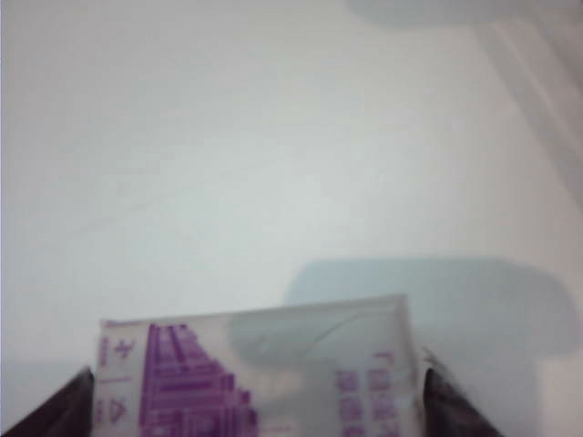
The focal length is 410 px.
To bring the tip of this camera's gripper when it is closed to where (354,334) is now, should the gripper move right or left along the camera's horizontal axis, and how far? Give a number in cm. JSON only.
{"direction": "right", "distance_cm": 2.2}

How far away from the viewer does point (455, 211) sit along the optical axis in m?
0.137

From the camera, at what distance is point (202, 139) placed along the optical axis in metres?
0.161

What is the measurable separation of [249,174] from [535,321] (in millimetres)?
103

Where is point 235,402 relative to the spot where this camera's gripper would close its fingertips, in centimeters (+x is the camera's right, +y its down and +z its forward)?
(-0.4, 0.0, -0.8)

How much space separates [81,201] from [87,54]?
7.7 centimetres

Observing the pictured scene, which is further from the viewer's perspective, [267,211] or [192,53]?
[192,53]

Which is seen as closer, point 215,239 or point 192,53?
point 215,239

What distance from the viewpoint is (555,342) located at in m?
0.117

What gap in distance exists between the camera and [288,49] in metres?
0.176

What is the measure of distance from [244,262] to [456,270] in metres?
0.068

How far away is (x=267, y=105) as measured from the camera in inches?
6.48

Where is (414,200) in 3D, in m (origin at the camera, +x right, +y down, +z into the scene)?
(0.039, -0.006, 0.140)

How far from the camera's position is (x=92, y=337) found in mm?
132

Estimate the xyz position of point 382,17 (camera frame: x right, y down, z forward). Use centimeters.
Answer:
(3.6, -8.7, 17.8)

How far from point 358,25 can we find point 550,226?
0.364ft

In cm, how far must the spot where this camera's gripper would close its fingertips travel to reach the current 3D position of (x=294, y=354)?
1.3

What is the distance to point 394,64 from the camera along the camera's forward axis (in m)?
0.166

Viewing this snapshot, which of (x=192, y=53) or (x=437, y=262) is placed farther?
(x=192, y=53)

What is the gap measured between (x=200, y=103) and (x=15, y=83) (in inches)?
3.53

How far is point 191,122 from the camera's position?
0.165 meters

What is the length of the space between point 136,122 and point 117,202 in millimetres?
37

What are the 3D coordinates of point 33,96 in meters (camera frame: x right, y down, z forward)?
(-0.116, -0.054, 0.181)

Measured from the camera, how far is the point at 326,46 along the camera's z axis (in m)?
0.175
